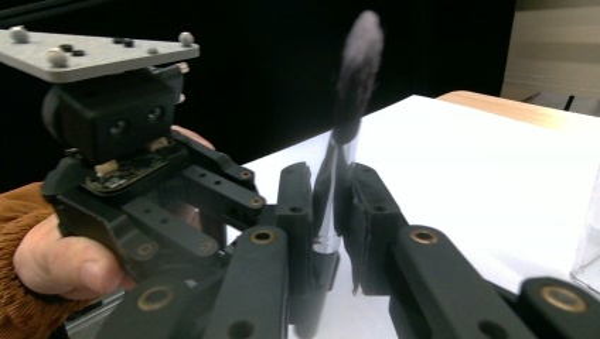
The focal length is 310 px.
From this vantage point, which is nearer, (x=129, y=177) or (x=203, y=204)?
(x=129, y=177)

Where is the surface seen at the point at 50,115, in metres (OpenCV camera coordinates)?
(-0.099, -0.021, 0.121)

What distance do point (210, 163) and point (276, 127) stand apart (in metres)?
0.711

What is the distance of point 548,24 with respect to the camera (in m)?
1.215

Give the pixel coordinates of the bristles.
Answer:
(358, 48)

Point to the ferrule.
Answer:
(329, 205)

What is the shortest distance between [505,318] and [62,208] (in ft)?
0.493

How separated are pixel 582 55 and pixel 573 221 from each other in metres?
1.344

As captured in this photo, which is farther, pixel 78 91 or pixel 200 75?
pixel 200 75

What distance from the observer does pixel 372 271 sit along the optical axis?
78mm

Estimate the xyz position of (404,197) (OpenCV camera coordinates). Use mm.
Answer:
(112, 30, 328)

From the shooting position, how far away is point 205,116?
77.4 cm

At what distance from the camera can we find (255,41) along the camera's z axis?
0.766m

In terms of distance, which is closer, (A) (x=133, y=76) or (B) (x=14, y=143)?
(A) (x=133, y=76)

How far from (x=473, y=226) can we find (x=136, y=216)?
0.267m

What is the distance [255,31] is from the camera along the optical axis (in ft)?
2.490

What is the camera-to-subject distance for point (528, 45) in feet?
4.292

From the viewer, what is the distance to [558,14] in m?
1.174

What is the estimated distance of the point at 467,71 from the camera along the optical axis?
1.089 metres
